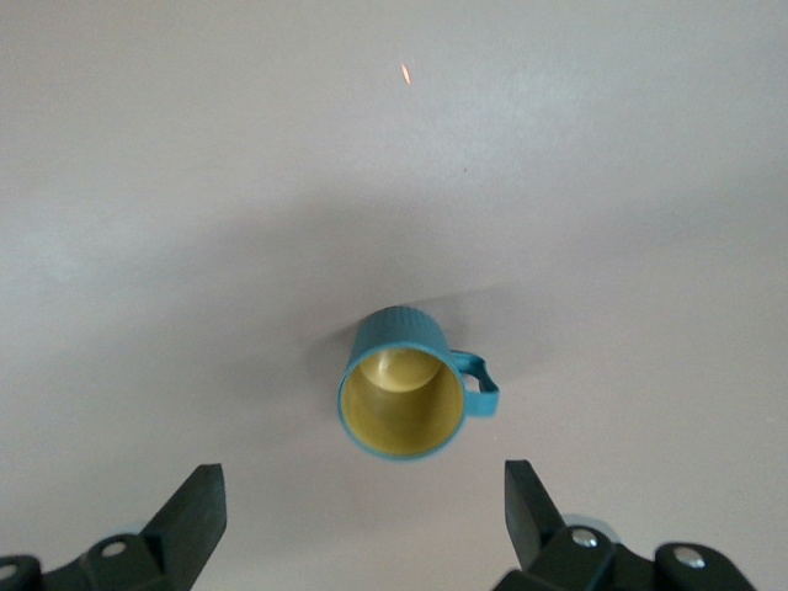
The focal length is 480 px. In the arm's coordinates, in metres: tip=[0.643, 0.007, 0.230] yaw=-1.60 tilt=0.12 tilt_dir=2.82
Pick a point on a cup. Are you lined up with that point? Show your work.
Cup: at (406, 399)
Where the gripper would land: (386, 336)
Gap right in the picture ≈ 0.013 m
Gap up in the picture ≈ -0.072 m
Picture right, in the arm's axes = (cos(yaw), sin(yaw)) = (cos(-1.60), sin(-1.60)) = (-0.029, -1.000)
Picture up, in the arm's axes = (-sin(yaw), cos(yaw)) = (1.000, -0.029)
Move = gap right · picture right + gap up · picture up = 0.013 · (-0.029, -1.000) + (-0.072) · (1.000, -0.029) = (-0.072, -0.011) m
Goal = tip + move = (0.643, 0.007) + (-0.072, -0.011) = (0.571, -0.004) m
Distance to move = √((-0.072)² + (-0.011)²) = 0.073 m
Lined up (within 0.02 m)? 0.073 ≥ 0.02, so no
